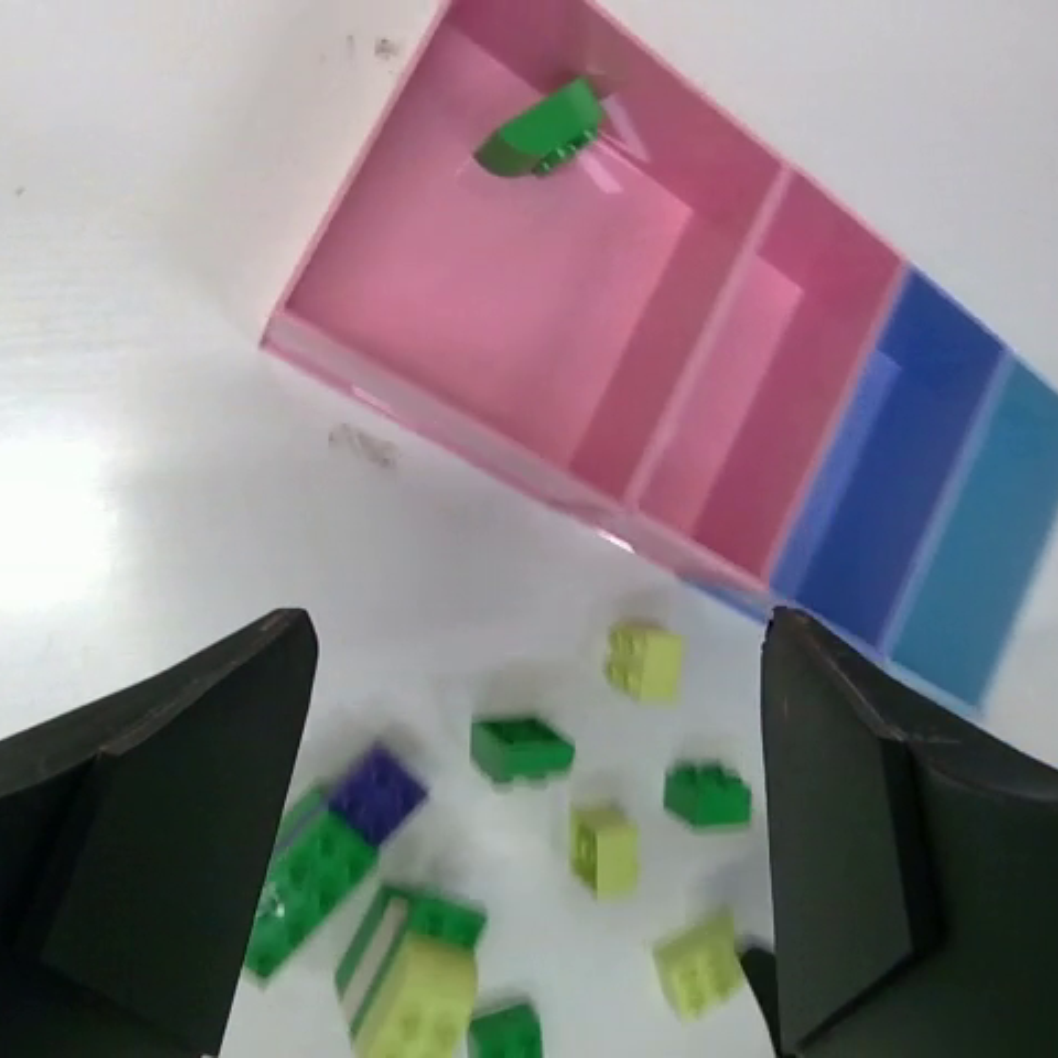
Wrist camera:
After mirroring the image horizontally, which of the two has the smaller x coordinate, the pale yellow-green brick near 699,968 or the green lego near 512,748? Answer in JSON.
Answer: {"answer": "the pale yellow-green brick"}
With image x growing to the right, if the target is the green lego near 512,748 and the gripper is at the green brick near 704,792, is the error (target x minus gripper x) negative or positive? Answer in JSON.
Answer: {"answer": "negative"}
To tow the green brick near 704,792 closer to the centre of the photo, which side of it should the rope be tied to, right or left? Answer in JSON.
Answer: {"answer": "left"}
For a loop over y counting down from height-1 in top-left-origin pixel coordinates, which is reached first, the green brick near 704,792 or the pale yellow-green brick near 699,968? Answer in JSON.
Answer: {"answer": "the pale yellow-green brick"}
